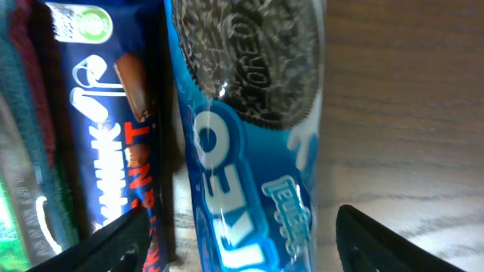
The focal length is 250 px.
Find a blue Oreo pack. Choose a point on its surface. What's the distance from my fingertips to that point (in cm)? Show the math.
Where the fingertips would meet: pixel (239, 224), depth ≈ 9.5 cm
Blue Oreo pack: pixel (246, 42), depth ≈ 5.6 cm
Ahead = object depth − fingertip depth = 5.6 − 9.5 = -3.9 cm
Right of the fingertips ≈ 0.2 cm
Down from the fingertips ≈ -5.6 cm
Distance = √(ahead² + right² + down²) = √((-3.9)² + 0.2² + (-5.6)²) = 6.8 cm
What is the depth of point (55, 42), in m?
0.075
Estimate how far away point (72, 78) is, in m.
0.076
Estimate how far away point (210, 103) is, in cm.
6.2
